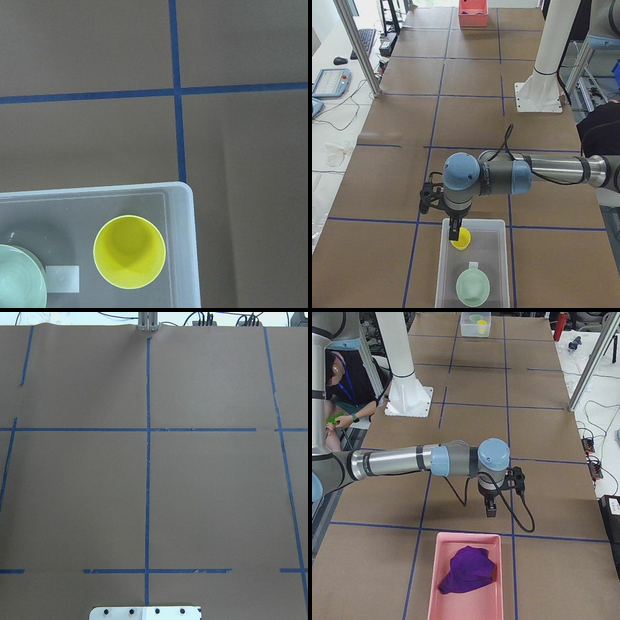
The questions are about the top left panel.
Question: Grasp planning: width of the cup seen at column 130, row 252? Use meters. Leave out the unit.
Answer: 0.082

